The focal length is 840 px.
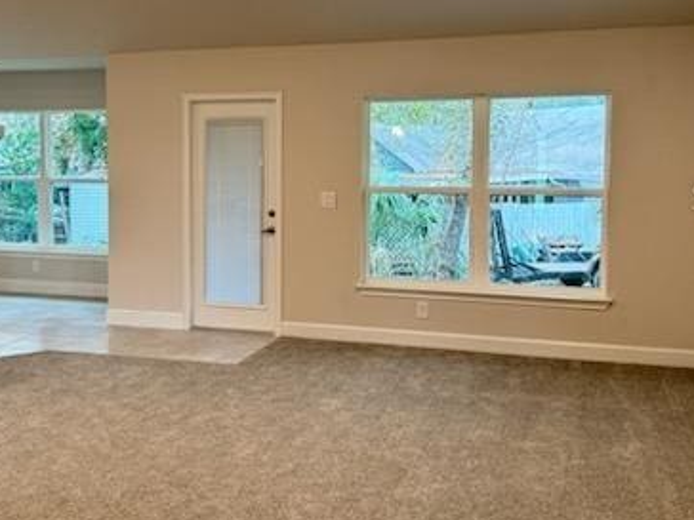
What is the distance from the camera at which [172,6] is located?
18.9 feet

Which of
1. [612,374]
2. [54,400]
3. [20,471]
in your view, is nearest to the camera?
[20,471]

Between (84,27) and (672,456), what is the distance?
16.0ft

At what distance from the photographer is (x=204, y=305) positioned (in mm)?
6953

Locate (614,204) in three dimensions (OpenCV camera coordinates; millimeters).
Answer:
(1812, -387, 5934)

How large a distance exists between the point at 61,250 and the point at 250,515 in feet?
19.4

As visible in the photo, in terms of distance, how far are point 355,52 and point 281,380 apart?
2532 mm

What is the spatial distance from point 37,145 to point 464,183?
15.6 feet

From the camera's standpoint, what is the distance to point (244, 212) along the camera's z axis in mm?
6765

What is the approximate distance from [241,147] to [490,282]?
7.25 feet

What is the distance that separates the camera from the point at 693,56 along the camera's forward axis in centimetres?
570

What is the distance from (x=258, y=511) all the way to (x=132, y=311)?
13.0ft

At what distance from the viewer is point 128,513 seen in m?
3.36

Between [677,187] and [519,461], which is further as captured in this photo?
[677,187]

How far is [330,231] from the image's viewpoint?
21.3 ft

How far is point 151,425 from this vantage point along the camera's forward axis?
443 centimetres

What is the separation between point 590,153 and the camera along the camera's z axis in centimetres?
600

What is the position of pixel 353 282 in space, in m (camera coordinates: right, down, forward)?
(0.04, 0.17, 6.50)

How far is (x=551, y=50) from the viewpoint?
590 centimetres

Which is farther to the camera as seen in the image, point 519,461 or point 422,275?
point 422,275

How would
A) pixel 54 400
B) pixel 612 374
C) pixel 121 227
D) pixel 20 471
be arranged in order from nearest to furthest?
pixel 20 471
pixel 54 400
pixel 612 374
pixel 121 227

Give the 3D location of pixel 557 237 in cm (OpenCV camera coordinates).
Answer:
(148, -17, 614)

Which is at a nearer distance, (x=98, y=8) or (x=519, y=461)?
(x=519, y=461)
